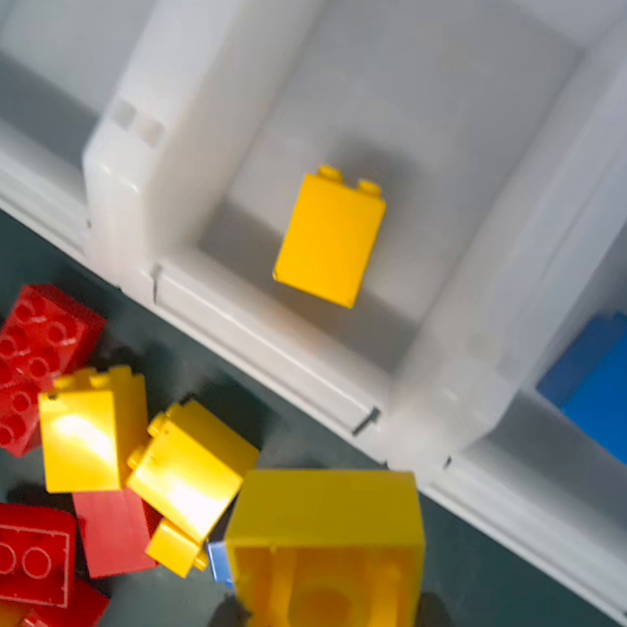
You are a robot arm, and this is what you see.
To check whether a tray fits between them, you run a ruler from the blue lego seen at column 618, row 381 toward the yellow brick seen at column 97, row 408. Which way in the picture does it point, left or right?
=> left
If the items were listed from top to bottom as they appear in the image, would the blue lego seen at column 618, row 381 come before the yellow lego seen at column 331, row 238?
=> no
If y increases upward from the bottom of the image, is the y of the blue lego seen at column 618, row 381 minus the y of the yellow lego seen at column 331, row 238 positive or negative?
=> negative
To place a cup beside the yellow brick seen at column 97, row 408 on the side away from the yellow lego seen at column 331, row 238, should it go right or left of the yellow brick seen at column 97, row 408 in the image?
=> left
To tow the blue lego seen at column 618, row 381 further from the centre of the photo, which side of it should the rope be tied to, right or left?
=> right
